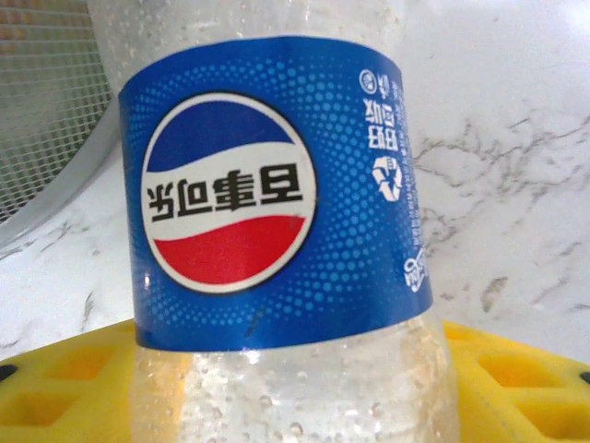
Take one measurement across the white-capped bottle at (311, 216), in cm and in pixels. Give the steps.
Actual size ≈ 5.3 cm
Opposite edges: (130, 235), (416, 206)
Size in pixels = √((416 - 130)² + (235 - 206)²) = 287 px
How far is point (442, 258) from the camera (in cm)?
13.2
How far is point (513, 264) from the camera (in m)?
0.132
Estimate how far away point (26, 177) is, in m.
0.105
